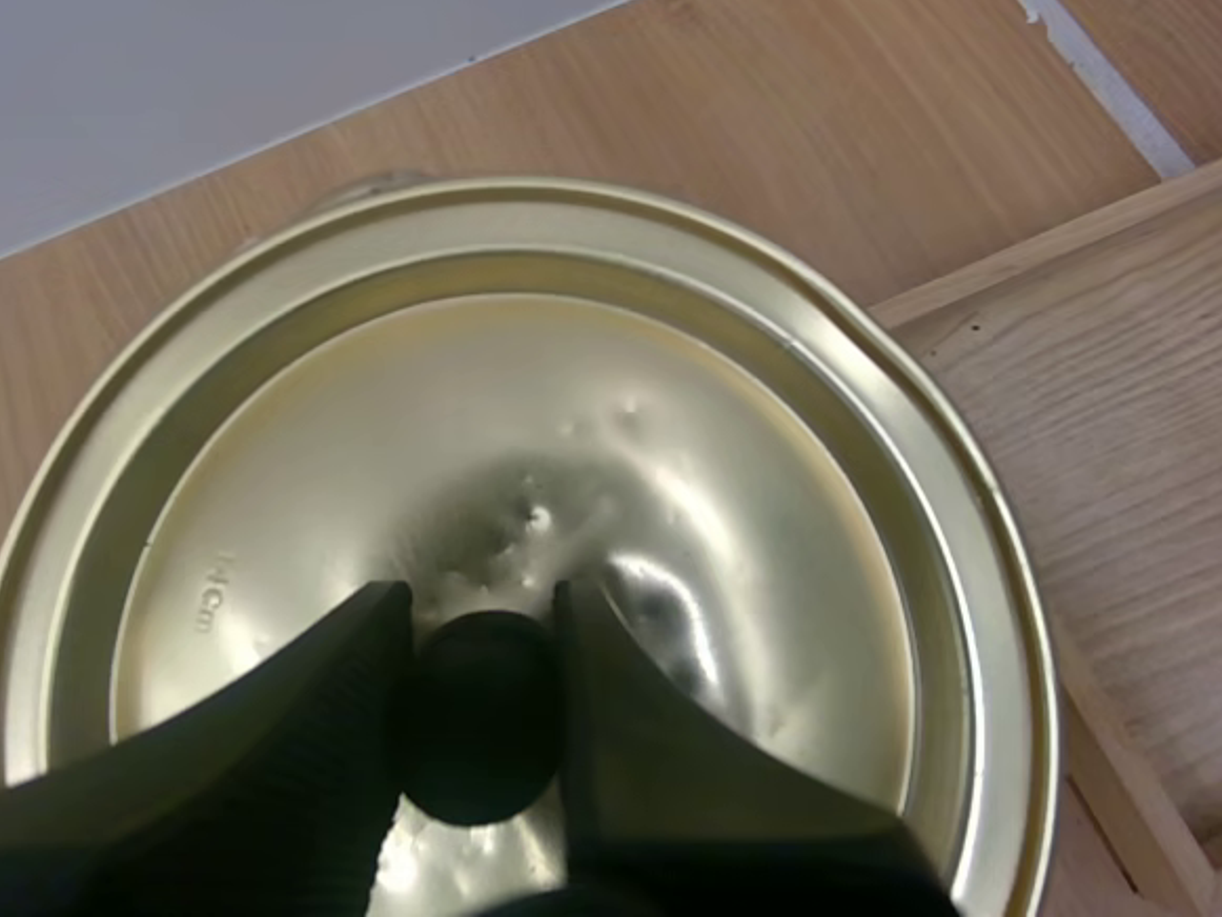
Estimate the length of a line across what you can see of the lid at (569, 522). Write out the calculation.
Actual size ≈ 15.9 cm
Endpoints: (47, 461), (1029, 577)
Size in the image = √((1029 - 47)² + (577 - 461)²) = 989 px
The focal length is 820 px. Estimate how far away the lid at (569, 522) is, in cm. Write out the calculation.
Depth = focal length × actual size / size in the image = 820 × 15.9 / 989 = 13.2 cm
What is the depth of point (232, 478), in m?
0.14
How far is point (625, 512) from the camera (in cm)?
13.9
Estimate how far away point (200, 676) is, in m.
0.14
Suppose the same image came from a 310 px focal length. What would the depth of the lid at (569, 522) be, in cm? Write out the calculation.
Depth = focal length × actual size / size in the image = 310 × 15.9 / 989 = 5.0 cm
